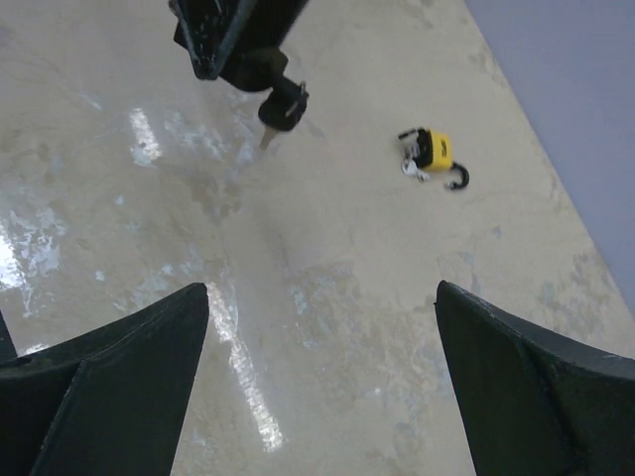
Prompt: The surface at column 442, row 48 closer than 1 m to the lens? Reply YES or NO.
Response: YES.

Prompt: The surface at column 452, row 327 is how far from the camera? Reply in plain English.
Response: In this image, the depth of the surface at column 452, row 327 is roughly 13.0 cm.

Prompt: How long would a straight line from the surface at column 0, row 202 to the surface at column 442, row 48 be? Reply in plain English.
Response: The real-world distance between the surface at column 0, row 202 and the surface at column 442, row 48 is approximately 57.4 cm.

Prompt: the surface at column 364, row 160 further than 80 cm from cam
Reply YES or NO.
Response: NO.

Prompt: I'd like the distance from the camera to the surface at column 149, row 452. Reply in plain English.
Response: From the viewpoint of this photo, the surface at column 149, row 452 is 9.8 cm away.

